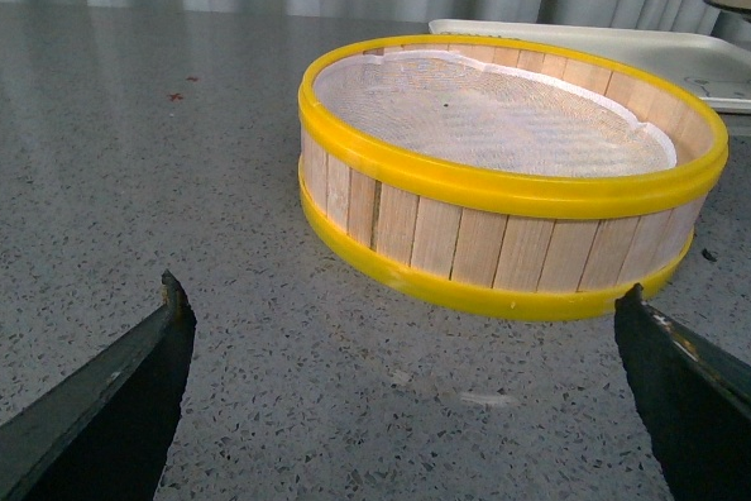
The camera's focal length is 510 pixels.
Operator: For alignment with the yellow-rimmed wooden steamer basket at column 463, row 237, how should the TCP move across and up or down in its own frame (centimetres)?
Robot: 3.3 to the right and 3.8 down
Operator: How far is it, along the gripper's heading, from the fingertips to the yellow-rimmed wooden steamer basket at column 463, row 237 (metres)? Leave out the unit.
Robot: 0.085
